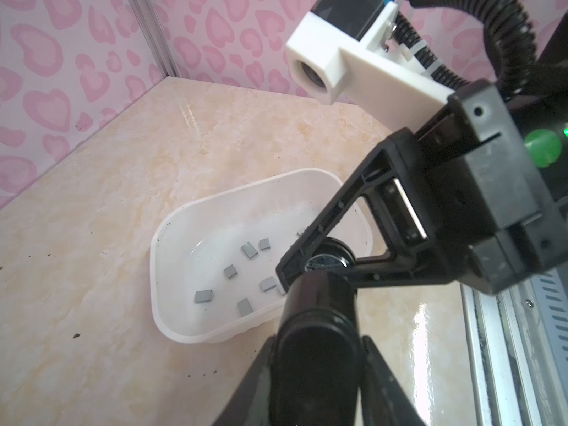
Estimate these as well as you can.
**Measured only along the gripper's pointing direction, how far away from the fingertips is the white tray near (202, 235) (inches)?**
Roughly 9.0 inches.

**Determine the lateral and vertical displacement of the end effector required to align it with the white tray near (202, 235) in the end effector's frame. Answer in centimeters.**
Left by 15.9 centimeters, down by 9.1 centimeters.

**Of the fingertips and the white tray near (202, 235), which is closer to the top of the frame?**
The white tray near (202, 235).

